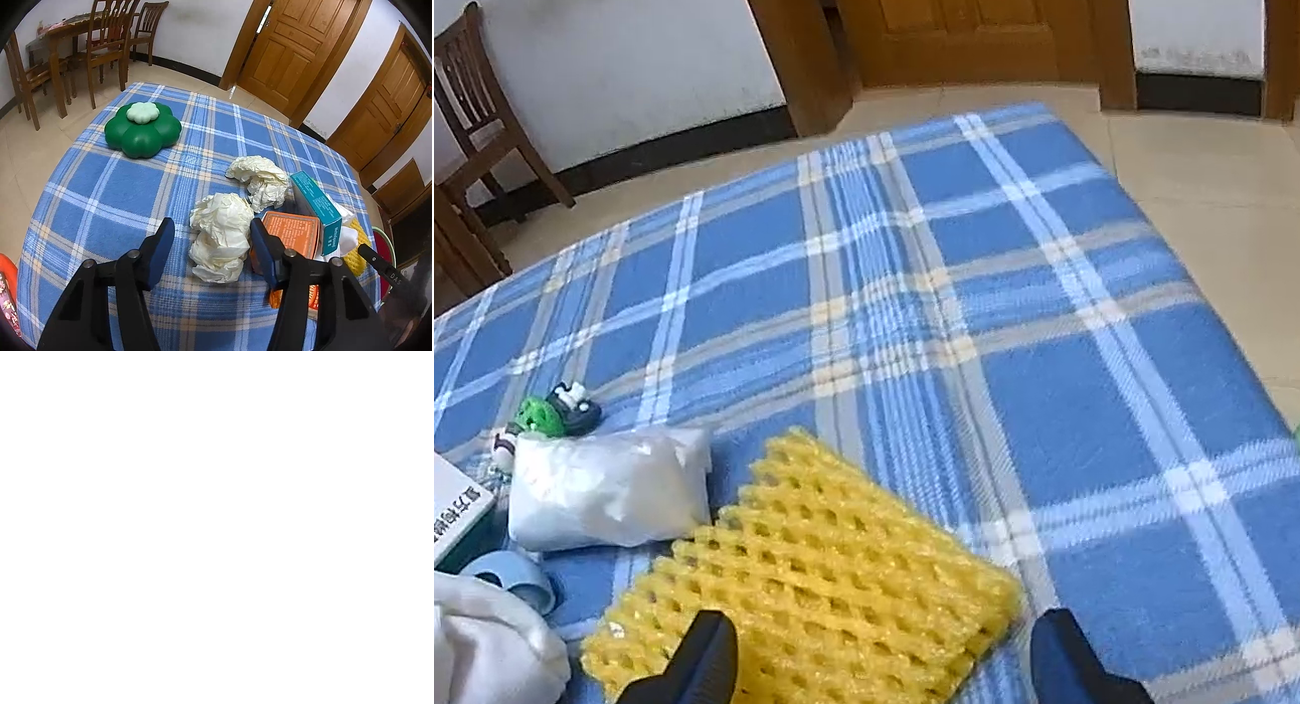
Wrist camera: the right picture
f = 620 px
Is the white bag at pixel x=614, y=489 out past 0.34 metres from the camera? no
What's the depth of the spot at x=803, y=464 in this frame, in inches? 5.9 inches
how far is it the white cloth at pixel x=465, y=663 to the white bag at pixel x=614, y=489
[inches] 2.5 inches
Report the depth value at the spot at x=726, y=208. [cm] 31.3 centimetres
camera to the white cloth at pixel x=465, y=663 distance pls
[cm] 11.6 centimetres
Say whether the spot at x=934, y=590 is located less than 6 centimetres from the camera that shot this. no
